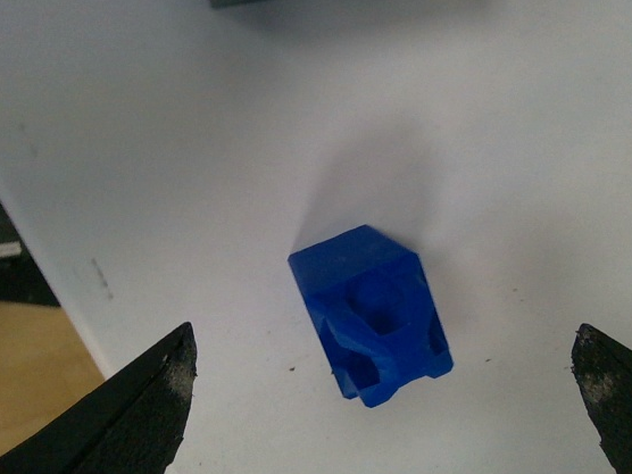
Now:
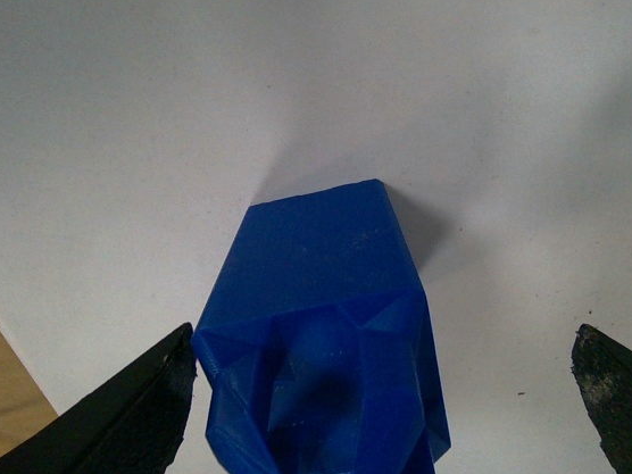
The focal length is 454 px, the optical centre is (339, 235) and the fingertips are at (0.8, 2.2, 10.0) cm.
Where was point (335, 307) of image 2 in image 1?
[376, 269]
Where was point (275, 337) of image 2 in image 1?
[349, 292]
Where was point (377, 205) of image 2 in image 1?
[373, 233]
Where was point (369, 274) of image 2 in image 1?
[387, 257]
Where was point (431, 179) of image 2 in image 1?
[398, 219]
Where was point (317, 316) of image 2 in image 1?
[368, 276]
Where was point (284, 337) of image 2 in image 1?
[353, 293]
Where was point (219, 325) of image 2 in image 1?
[319, 290]
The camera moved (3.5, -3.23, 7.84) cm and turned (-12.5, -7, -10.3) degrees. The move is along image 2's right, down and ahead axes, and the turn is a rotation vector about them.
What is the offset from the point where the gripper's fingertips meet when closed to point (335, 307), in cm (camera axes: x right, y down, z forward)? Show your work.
Match in image 1: (376, 269)
Lens distortion: small
Without the rotation = (376, 269) rotated by (12.5, 7, 10.3) degrees = (435, 181)
Disparity in y = 181 - 307 = -126 px
Pixels from centre = 181 - 235 = -54 px
Depth = (focal length * move down - pixels from centre * move ahead) / disparity = (454 * (-3.23) - (-54) * 7.84) / (-126) = (-1466.42 - (-423.36)) / (-126) = -1043.06 / (-126) = 8.3 cm
Right of the camera = (x - centre x) * depth / focal length = (335 - 339) * 8.3 / 454 = -0.1 cm
Down from the camera = (y - centre y) * depth / focal length = (307 - 235) * 8.3 / 454 = 1.3 cm
Offset = (right, down, depth) - fingertips = (-0.1, 1.3, 8.3) - (0.8, 2.2, 10.0) = (-0.9, -0.9, -1.7) cm
Would the fingertips close on that exact spot? maybe
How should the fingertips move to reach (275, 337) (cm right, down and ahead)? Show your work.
Match in image 1: (349, 292)
Lens distortion: small
Without the rotation = (349, 292) rotated by (12.5, 7, 10.3) degrees = (403, 199)
Disparity in y = 199 - 337 = -138 px
Pixels from centre = 199 - 235 = -36 px
Depth = (focal length * move down - pixels from centre * move ahead) / disparity = (454 * (-3.23) - (-36) * 7.84) / (-138) = (-1466.42 - (-282.24)) / (-138) = -1184.18 / (-138) = 8.6 cm
Right of the camera = (x - centre x) * depth / focal length = (275 - 339) * 8.6 / 454 = -1.2 cm
Down from the camera = (y - centre y) * depth / focal length = (337 - 235) * 8.6 / 454 = 1.9 cm
Offset = (right, down, depth) - fingertips = (-1.2, 1.9, 8.6) - (0.8, 2.2, 10.0) = (-2.0, -0.3, -1.4) cm
Would the fingertips close on that exact spot? maybe
